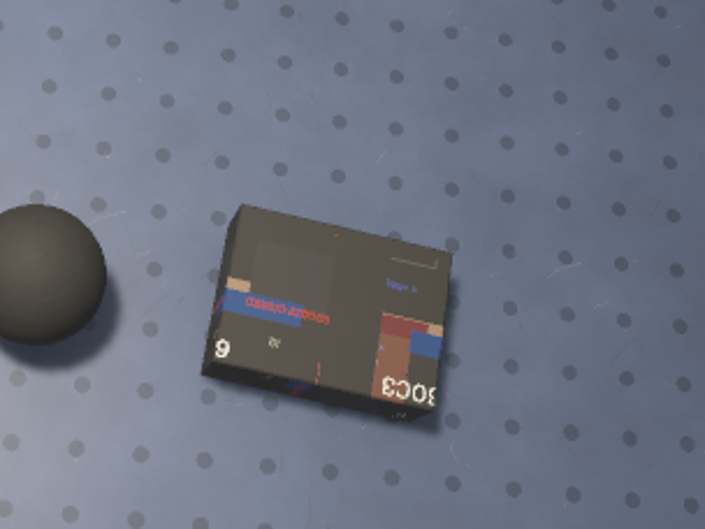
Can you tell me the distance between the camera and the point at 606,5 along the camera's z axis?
58.0 cm

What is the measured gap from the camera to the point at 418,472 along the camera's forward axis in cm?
47.9

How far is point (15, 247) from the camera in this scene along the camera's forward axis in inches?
15.67

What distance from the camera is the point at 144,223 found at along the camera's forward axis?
474mm

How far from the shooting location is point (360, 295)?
0.463m

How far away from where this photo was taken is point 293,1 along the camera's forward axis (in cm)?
52.9

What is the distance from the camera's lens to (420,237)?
51.2 centimetres
